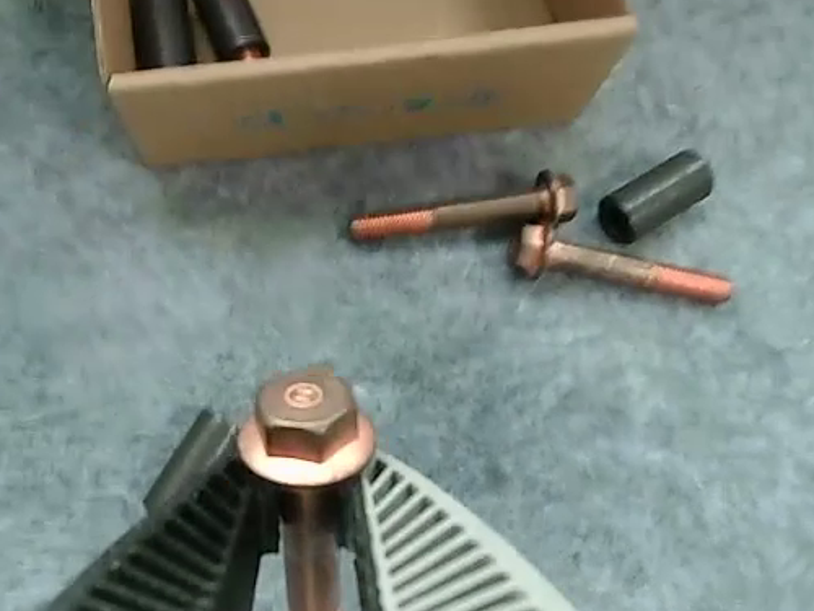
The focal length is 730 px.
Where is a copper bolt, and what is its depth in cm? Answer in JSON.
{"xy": [538, 253], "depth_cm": 23.7}
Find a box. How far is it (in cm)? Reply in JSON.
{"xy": [393, 49], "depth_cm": 20.8}
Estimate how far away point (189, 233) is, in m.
0.249
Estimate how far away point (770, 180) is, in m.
0.260
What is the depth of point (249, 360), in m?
0.241
